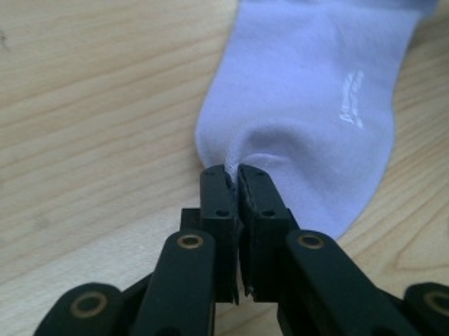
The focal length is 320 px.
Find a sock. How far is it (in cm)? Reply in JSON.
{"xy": [294, 119], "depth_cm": 11.6}
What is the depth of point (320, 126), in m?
0.12
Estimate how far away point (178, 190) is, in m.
0.13
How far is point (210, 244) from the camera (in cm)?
7.0
